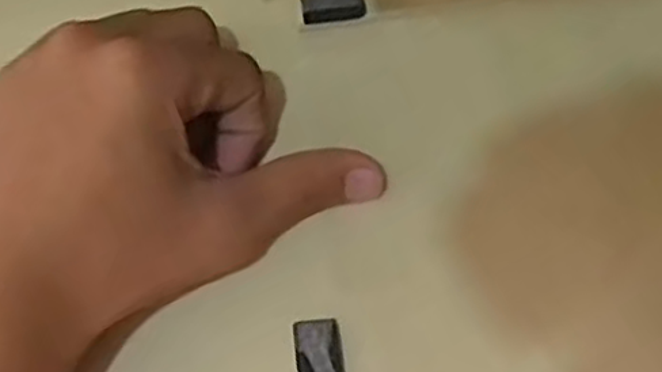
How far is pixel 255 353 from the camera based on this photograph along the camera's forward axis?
271 mm

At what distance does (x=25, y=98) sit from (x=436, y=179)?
0.442ft

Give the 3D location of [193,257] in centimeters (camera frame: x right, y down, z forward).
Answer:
(-4.2, 2.2, 26.3)

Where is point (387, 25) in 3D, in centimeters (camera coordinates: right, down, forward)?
(2.2, -6.1, 32.8)

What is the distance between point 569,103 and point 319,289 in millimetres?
113

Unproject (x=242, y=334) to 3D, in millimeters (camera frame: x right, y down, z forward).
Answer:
(-28, 47, 274)

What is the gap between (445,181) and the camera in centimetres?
29.6

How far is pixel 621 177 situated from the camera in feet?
0.961

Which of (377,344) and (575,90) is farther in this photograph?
(575,90)

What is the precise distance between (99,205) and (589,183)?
161 mm

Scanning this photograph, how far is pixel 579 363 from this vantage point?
0.264 metres

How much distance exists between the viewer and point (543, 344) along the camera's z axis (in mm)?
266

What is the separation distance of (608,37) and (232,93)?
145 millimetres

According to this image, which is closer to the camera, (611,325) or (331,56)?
(611,325)

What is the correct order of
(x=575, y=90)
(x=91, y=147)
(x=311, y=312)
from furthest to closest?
1. (x=575, y=90)
2. (x=311, y=312)
3. (x=91, y=147)

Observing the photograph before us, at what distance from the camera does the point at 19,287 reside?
0.240m

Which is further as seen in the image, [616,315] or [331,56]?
[331,56]

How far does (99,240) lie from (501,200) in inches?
5.17

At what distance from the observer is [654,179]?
0.294 meters

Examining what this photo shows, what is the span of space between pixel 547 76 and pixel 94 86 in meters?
0.161

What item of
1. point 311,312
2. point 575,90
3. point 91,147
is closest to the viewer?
point 91,147

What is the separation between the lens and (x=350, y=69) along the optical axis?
31.8 cm

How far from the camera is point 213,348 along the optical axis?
0.273m
